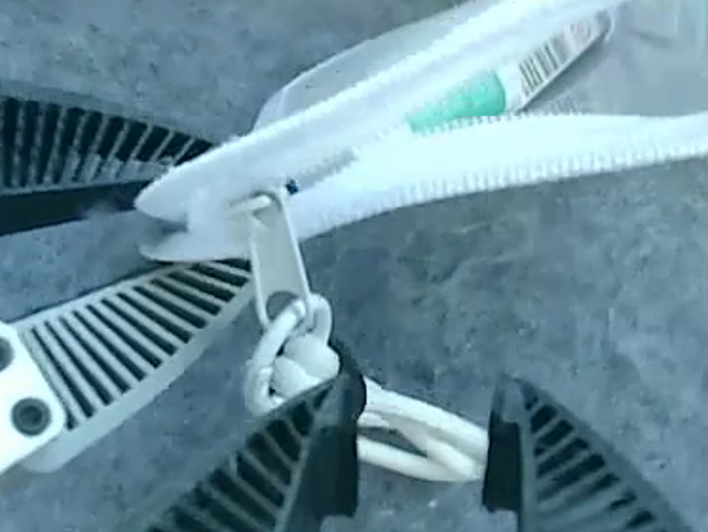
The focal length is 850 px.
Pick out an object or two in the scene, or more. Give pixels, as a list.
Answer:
- green-and-white pen (521, 76)

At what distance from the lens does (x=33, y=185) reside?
151 millimetres

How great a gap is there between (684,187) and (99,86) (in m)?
0.22

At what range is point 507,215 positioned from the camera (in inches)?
11.39

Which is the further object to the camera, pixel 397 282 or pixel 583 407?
pixel 397 282

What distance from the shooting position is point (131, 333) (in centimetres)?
14.8

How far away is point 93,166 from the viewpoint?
0.522 feet

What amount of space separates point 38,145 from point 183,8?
21.6 cm

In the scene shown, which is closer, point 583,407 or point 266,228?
point 266,228

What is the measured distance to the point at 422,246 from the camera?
0.29m

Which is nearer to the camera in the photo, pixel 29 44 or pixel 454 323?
pixel 454 323

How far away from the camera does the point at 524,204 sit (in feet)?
0.95

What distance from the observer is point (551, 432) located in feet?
0.37

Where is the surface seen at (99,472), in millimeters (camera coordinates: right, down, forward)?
(-75, 61, 265)

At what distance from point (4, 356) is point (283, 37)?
233 millimetres

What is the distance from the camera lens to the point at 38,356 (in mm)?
134

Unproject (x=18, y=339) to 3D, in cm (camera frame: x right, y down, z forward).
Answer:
(-4.9, 1.1, 13.2)

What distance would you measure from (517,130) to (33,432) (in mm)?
90
